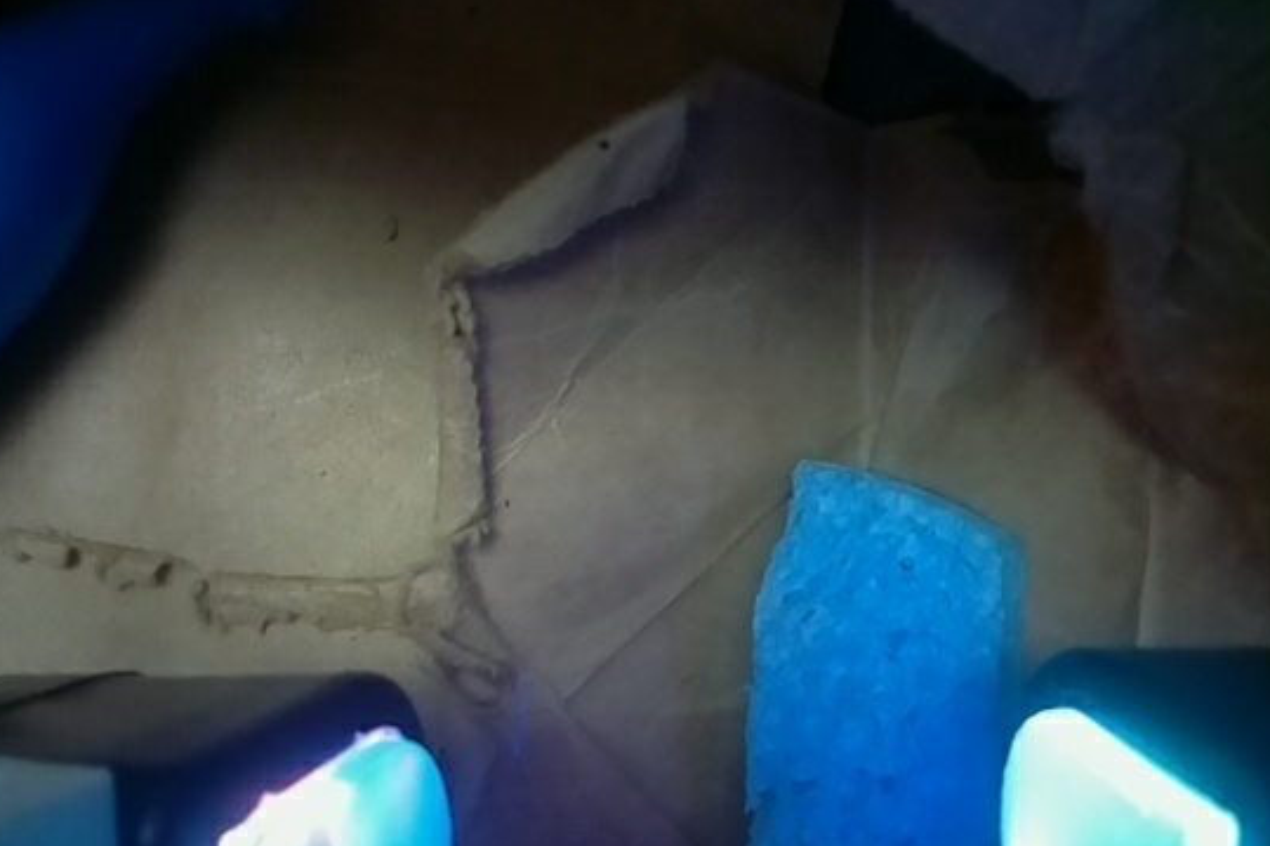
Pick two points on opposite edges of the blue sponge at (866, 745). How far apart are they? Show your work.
Actual span ≈ 2.6 cm
Edge pixels: (747, 732), (1003, 760)
Apparent span = √((1003 - 747)² + (760 - 732)²) = 258 px
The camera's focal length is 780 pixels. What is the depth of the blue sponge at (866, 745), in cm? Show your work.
Distance = focal length × actual span / apparent span = 780 × 2.6 / 258 = 7.9 cm
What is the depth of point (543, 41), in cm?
9.6
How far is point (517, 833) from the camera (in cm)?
8.7
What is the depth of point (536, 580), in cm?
8.8
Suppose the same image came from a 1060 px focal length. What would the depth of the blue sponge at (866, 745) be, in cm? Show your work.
Distance = focal length × actual span / apparent span = 1060 × 2.6 / 258 = 10.7 cm
